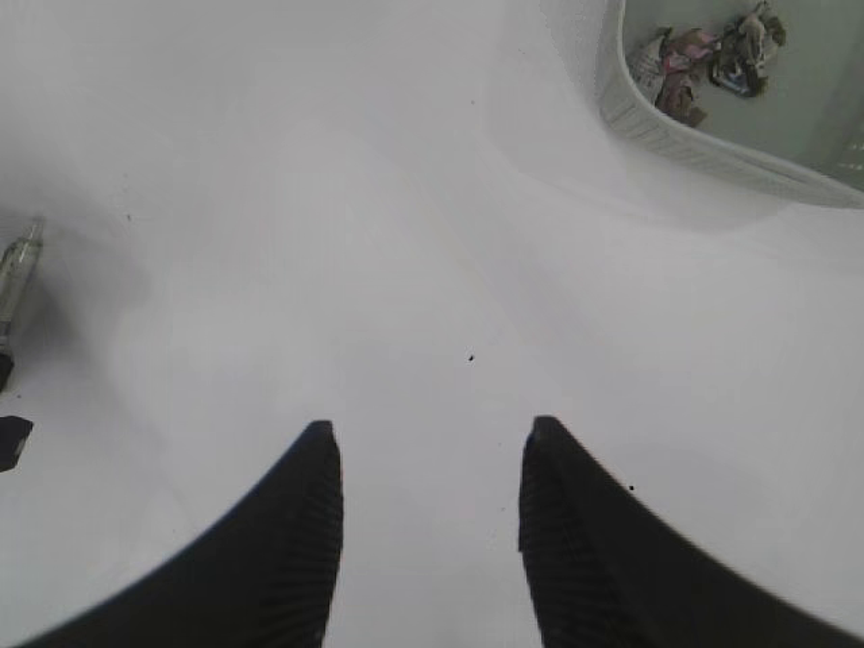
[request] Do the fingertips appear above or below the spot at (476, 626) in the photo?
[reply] above
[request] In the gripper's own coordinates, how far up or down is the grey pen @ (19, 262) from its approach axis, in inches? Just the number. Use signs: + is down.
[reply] 1.9
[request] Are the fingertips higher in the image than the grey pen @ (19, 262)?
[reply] no
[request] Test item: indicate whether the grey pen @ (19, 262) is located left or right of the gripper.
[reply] left
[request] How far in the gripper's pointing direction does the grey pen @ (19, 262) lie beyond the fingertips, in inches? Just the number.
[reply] 8.7
